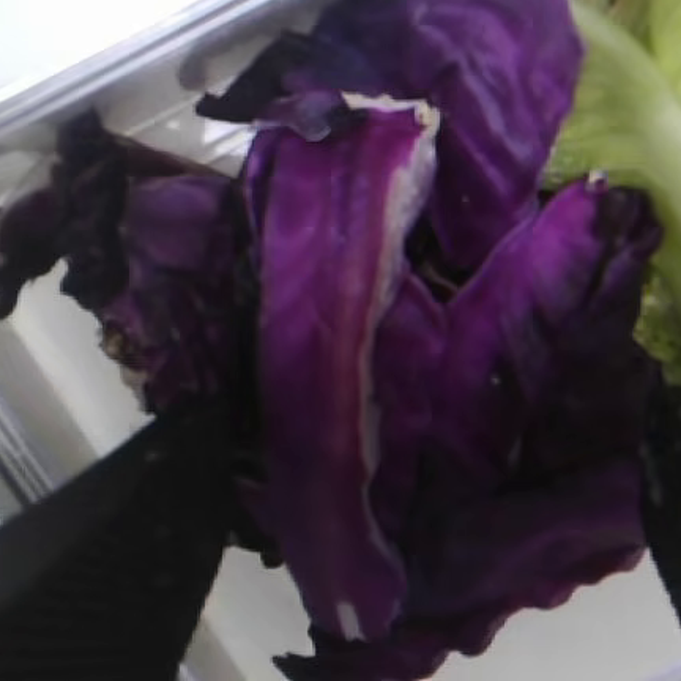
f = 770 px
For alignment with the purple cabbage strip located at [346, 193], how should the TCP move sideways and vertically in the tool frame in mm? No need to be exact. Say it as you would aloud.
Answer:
fifteen millimetres to the left, thirty-six millimetres up
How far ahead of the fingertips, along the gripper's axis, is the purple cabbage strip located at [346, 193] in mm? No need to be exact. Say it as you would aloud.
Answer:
seventeen millimetres
